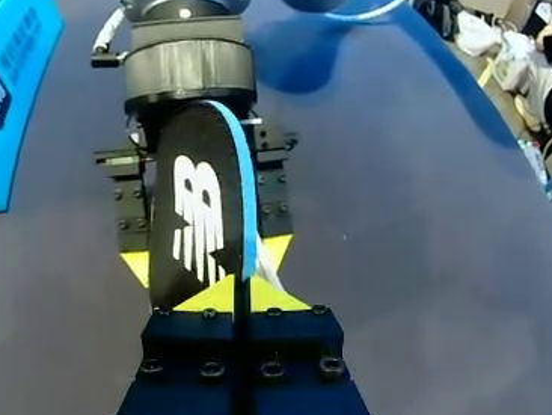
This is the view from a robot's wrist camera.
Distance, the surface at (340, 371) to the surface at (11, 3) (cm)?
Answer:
Around 47.1 cm.
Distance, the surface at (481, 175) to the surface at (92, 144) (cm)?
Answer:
Around 44.4 cm.
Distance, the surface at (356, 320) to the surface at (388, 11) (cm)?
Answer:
Around 44.2 cm.
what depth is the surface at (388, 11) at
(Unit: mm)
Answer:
Around 412 mm.
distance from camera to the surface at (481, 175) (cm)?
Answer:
Around 32.1 cm.
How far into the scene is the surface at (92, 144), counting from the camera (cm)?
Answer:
Around 30.0 cm.
